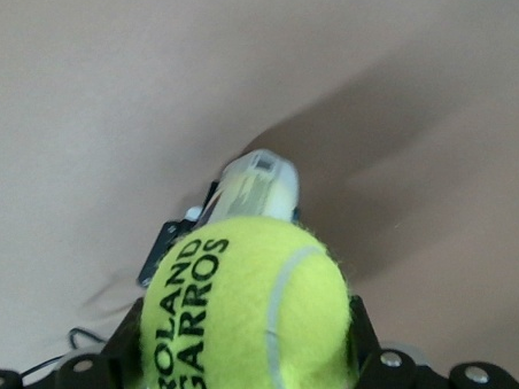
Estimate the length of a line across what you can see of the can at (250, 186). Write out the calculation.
True size ≈ 7.7 cm
Edges: (215, 189), (299, 184)
Size in pixels = √((299 − 215)² + (189 − 184)²) = 84 px
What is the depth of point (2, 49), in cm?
40.3
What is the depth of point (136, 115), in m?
0.418
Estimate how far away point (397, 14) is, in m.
0.355
